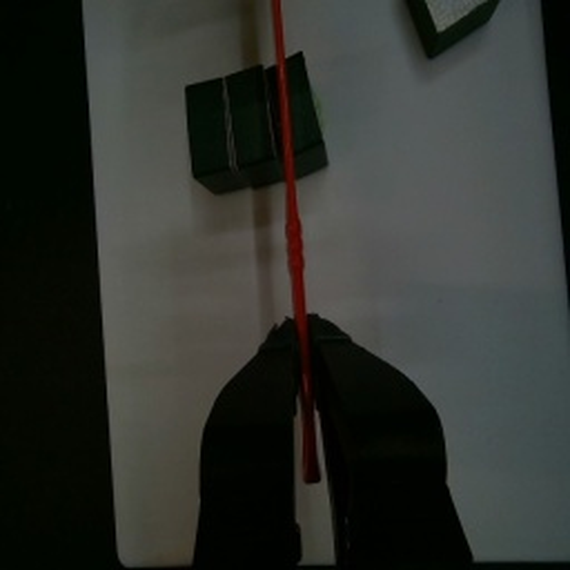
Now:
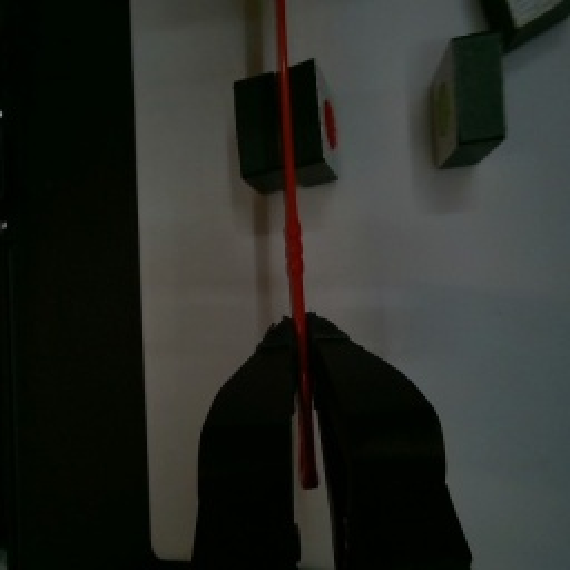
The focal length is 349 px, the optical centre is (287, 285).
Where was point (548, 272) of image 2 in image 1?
[492, 260]
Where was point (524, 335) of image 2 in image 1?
[472, 320]
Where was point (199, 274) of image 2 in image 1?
[164, 281]
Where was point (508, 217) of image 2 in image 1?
[453, 209]
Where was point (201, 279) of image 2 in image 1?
[166, 285]
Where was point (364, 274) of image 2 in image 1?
[319, 272]
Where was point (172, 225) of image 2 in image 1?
[137, 235]
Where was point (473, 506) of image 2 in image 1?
hidden
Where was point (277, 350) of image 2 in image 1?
on the gripper
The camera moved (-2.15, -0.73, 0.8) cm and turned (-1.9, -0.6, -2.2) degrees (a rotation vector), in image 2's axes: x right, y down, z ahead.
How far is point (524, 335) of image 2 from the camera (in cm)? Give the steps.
In image 1: (472, 320)
Lens distortion: small, but non-square pixels can throw off triangulation
Estimated depth: about 17.9 cm
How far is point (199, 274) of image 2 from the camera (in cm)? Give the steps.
In image 1: (164, 281)
Lens distortion: small
With the camera's turn undone = (164, 281) rotated by (1.9, 0.6, 2.2) degrees = (168, 265)
Disparity in x = 168 - 199 = -31 px
Pixels from centre = 168 - 287 = -119 px
Depth = (focal length * move right - pixels from centre * move ahead) / disparity = (349 * (-2.15) - (-119) * 0.8) / (-31) = (-750.35 - (-95.2)) / (-31) = -655.15 / (-31) = 21.1 cm
